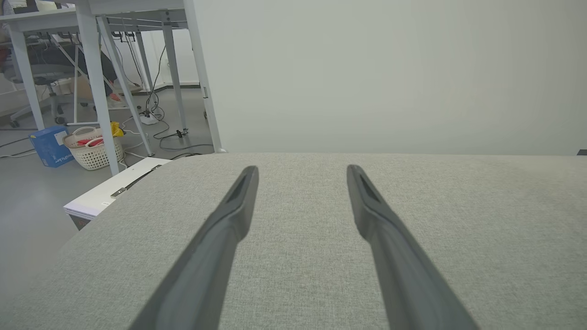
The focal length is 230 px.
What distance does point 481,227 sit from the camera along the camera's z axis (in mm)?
270

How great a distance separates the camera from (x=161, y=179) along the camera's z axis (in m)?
0.425

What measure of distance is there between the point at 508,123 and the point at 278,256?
75.0cm

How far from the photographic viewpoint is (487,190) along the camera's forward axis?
336mm

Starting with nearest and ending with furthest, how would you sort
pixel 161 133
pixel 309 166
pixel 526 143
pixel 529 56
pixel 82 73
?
pixel 309 166
pixel 529 56
pixel 526 143
pixel 161 133
pixel 82 73

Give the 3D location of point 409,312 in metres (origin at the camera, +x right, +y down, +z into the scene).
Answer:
(0.028, 0.038, 0.053)

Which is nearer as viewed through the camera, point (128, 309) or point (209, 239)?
point (209, 239)

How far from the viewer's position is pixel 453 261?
234 millimetres

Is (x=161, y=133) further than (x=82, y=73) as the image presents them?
No

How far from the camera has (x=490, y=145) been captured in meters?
0.646

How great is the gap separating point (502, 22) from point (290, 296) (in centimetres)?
73.6

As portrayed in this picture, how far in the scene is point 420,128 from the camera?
2.136 feet

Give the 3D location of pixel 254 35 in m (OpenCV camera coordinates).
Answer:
(-0.103, -0.329, 0.595)

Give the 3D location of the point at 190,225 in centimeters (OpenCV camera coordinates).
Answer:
(-14.0, 9.3, 30.2)

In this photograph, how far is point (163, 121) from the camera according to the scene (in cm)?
190.0

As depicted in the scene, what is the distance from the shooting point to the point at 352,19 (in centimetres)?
54.7

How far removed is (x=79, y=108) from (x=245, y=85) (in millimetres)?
2554

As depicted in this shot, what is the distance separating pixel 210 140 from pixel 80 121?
1418 mm

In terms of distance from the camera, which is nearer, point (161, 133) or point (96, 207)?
point (96, 207)

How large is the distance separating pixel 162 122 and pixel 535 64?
7.183 ft

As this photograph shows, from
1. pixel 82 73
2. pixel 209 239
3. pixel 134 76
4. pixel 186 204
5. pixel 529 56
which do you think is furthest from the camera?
pixel 134 76

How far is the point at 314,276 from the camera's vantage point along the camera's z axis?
23.1 centimetres

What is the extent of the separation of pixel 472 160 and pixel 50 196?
1644 mm
